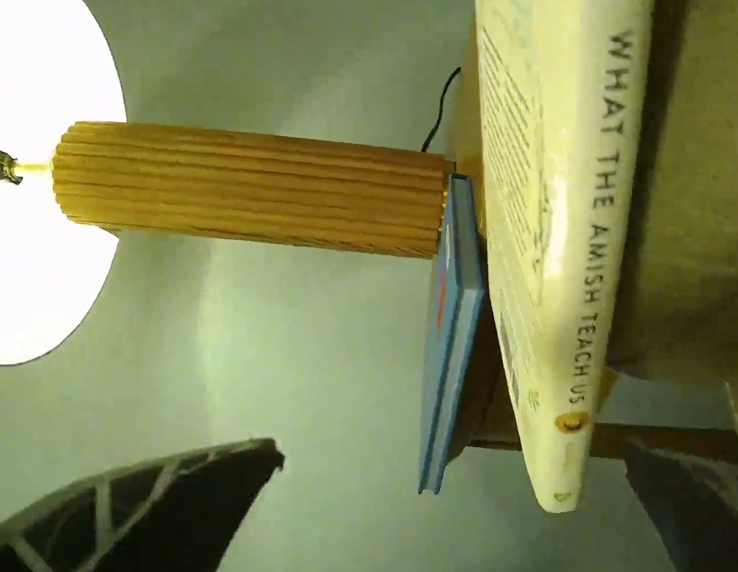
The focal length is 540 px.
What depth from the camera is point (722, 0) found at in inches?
3.37

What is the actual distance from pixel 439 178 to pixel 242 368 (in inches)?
20.19

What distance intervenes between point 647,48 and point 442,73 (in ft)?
3.558

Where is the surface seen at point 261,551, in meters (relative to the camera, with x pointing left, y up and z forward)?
(0.173, -0.410, 0.822)

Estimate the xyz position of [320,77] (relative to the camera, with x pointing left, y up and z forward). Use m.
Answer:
(0.101, 0.418, 1.092)

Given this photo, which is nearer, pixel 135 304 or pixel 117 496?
pixel 117 496

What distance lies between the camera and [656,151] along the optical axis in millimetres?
111

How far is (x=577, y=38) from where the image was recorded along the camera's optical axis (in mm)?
93

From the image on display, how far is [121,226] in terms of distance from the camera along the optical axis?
0.611 meters

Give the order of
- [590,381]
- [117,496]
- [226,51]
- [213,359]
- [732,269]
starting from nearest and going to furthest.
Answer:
[117,496] → [732,269] → [590,381] → [213,359] → [226,51]

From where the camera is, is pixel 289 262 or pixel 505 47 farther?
pixel 289 262

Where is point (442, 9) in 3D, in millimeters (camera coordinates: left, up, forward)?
(-152, 608, 1152)

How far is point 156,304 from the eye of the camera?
3.108 feet

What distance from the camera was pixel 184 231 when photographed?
0.612 metres

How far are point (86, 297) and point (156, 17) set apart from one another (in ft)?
2.260

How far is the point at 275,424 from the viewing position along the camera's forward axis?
0.886 metres

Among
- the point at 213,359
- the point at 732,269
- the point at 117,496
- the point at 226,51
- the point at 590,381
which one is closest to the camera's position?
the point at 117,496

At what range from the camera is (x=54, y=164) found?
1.884 feet

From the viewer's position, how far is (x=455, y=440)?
0.443 meters

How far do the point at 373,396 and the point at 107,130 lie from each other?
548 millimetres

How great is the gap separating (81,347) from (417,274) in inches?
23.10

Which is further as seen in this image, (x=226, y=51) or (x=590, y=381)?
(x=226, y=51)

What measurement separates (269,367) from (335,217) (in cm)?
42.2
